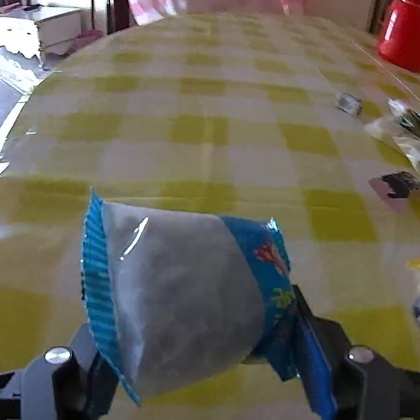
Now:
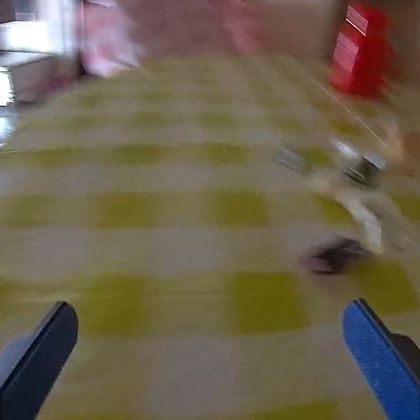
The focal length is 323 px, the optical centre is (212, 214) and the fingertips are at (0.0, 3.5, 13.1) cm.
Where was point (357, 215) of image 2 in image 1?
[413, 158]
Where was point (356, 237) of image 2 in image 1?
[415, 175]
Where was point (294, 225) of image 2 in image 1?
[356, 158]
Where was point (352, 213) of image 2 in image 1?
[408, 155]
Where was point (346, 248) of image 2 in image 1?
[407, 179]
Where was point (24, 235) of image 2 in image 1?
[85, 147]
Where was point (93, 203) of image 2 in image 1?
[157, 123]
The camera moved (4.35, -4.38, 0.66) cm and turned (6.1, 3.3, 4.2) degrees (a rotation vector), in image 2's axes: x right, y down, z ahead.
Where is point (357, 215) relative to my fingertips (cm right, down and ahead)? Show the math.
In image 1: (413, 158)
Lens distortion: too large to triangulate
Estimated depth: about 31.4 cm
Right of the camera: about 15.2 cm
Down from the camera: about 0.2 cm
Offset = (right, down, depth) - fingertips = (15.2, 0.2, 31.4) - (0.0, 3.5, 13.1) = (15.2, -3.3, 18.3) cm
Is that point where the fingertips would close? no
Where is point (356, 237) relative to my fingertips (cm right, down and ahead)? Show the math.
In image 1: (415, 175)
Lens distortion: too large to triangulate
Estimated depth: about 29.8 cm
Right of the camera: about 14.4 cm
Down from the camera: about 2.3 cm
Offset = (right, down, depth) - fingertips = (14.4, 2.3, 29.8) - (0.0, 3.5, 13.1) = (14.4, -1.2, 16.7) cm
Is that point where the fingertips would close? no
